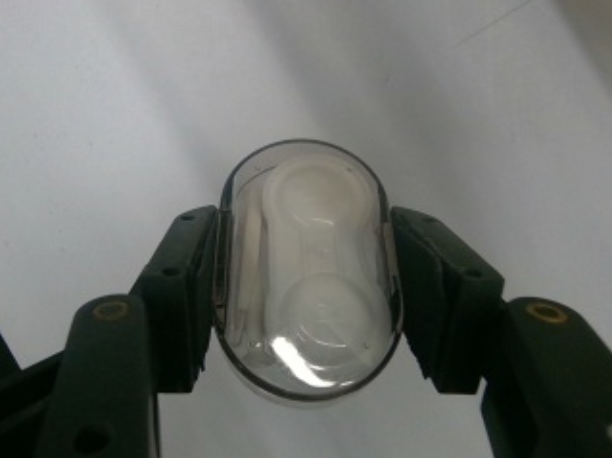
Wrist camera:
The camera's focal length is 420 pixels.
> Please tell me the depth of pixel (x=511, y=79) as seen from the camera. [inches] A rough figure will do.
about 7 inches
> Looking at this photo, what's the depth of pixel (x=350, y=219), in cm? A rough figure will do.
about 8 centimeters
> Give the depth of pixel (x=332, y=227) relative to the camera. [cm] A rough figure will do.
about 8 centimeters
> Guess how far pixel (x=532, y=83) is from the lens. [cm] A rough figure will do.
about 17 centimeters
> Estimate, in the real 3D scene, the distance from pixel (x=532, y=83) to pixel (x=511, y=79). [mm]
about 8 millimeters
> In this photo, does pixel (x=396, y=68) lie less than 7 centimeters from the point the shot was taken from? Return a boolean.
false
